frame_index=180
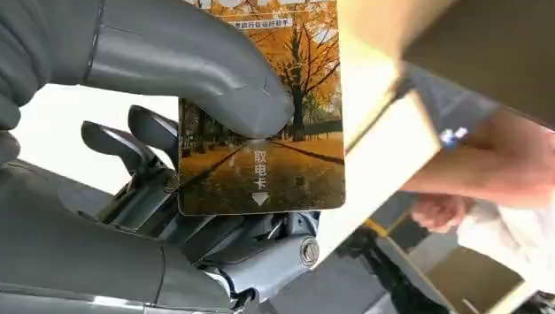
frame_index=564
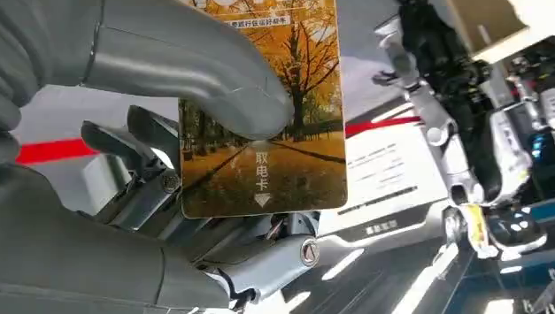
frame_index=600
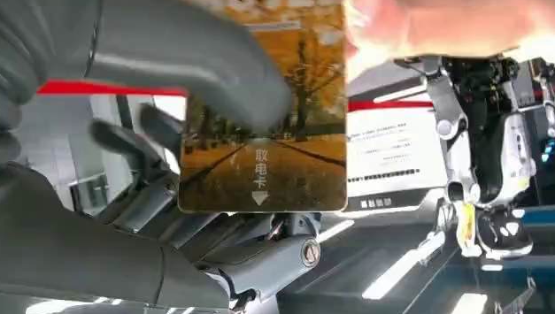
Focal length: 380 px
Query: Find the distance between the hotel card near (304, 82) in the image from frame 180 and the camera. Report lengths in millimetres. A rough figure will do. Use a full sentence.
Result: In camera coordinates, the hotel card near (304, 82) in the image from frame 180 has a depth of 123 millimeters.
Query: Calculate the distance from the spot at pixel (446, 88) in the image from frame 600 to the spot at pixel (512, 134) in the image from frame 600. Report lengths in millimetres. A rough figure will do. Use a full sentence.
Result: As the crow flies, the spot at pixel (446, 88) in the image from frame 600 to the spot at pixel (512, 134) in the image from frame 600 is 333 millimeters.
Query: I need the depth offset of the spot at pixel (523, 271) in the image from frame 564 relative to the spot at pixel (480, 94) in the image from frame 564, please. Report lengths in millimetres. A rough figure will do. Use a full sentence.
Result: How much farther the spot at pixel (523, 271) in the image from frame 564 is than the spot at pixel (480, 94) in the image from frame 564 from the camera: 1762 millimeters.
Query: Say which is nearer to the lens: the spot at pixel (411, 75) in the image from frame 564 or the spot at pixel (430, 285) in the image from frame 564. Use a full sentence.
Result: Depth-wise, of the spot at pixel (411, 75) in the image from frame 564 and the spot at pixel (430, 285) in the image from frame 564, the nearer is the spot at pixel (411, 75) in the image from frame 564.
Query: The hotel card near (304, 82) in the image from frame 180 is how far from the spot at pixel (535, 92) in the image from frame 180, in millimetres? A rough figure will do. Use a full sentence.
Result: The straight-line distance between the spot at pixel (535, 92) in the image from frame 180 and the hotel card near (304, 82) in the image from frame 180 is 234 millimeters.
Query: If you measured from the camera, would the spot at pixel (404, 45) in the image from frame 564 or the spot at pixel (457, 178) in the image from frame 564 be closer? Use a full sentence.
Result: Looking at the spot at pixel (404, 45) in the image from frame 564 and the spot at pixel (457, 178) in the image from frame 564, what sits nearer the lens is the spot at pixel (457, 178) in the image from frame 564.
